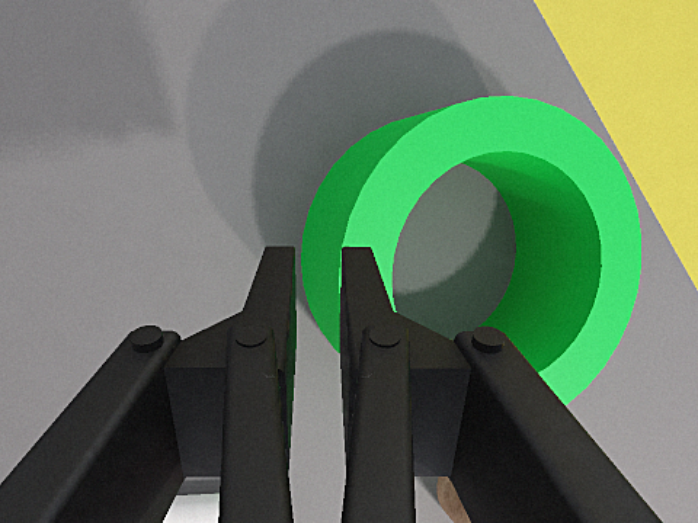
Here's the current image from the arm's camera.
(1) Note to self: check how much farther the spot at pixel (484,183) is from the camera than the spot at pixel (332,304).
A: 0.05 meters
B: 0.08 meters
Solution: A
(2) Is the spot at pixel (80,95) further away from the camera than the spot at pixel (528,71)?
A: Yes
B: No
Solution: B
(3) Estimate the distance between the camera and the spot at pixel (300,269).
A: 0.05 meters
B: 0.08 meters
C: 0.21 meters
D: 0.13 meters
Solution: C
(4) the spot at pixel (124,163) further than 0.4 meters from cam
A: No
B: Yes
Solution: A
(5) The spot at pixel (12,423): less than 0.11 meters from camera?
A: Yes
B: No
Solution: B
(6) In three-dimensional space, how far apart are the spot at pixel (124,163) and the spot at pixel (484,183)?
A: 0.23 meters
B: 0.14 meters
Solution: B
